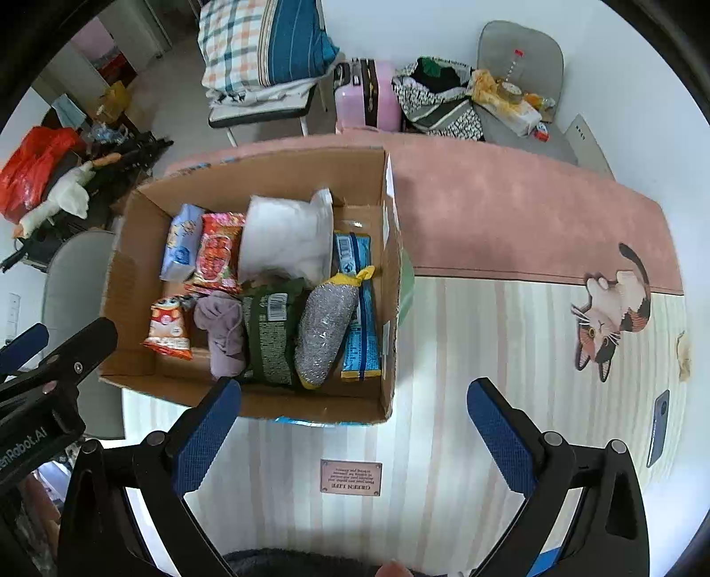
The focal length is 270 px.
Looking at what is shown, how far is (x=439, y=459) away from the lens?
0.28 meters

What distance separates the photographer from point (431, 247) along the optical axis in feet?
1.10

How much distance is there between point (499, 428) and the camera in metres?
0.08

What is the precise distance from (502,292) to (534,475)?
0.31 meters

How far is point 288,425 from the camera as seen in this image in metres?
0.30

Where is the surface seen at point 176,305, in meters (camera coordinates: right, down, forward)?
(-0.218, 0.005, 0.292)

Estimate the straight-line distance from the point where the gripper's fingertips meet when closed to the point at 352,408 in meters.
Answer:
0.12

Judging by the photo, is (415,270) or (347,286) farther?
(415,270)

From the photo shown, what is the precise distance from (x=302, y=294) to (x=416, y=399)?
0.18 m

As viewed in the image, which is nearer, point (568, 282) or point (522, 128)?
point (568, 282)

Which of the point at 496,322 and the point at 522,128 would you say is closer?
the point at 496,322

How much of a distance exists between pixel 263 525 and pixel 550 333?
0.48m

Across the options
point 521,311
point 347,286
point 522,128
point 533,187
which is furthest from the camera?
point 522,128

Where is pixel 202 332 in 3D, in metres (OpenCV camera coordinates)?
(-0.197, 0.042, 0.322)

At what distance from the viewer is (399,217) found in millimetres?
347

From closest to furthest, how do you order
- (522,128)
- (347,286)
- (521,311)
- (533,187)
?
(347,286), (521,311), (533,187), (522,128)

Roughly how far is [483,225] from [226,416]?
369 mm

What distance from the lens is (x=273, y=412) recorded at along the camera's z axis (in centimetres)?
20.5

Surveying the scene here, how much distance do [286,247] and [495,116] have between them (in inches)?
37.75

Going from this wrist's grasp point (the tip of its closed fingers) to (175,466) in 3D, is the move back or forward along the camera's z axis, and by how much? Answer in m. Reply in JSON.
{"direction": "back", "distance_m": 0.072}

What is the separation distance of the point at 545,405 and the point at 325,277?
336mm

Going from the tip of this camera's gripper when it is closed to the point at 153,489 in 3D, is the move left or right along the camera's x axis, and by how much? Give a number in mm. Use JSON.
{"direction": "left", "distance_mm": 53}

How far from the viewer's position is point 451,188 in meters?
0.35

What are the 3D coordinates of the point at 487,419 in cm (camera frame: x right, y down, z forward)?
(5.2, 4.5, 8.8)

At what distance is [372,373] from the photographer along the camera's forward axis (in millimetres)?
290

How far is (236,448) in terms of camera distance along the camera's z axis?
301 millimetres

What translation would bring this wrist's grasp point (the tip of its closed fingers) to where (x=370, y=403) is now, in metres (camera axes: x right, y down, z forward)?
(0.019, 0.068, 0.135)
